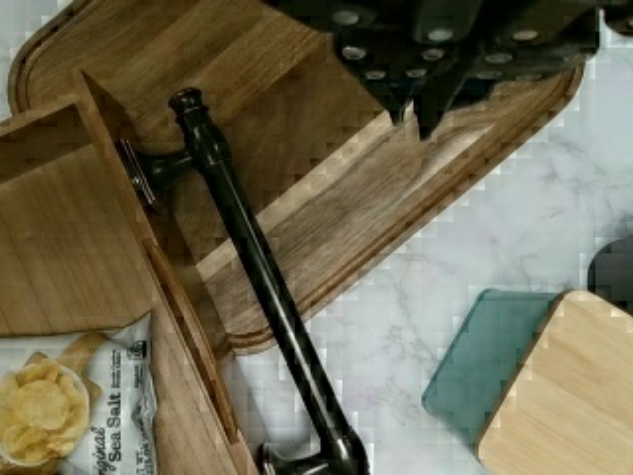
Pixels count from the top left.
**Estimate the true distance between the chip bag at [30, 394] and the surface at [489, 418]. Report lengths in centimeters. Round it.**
30cm.

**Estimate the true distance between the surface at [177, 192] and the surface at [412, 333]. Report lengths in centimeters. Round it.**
22cm.

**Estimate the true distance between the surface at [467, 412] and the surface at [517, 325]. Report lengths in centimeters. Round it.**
6cm.

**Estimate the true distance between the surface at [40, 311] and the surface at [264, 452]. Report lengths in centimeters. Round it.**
20cm.

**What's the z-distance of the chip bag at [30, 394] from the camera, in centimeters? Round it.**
41cm.

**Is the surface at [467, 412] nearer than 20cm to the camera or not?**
No.

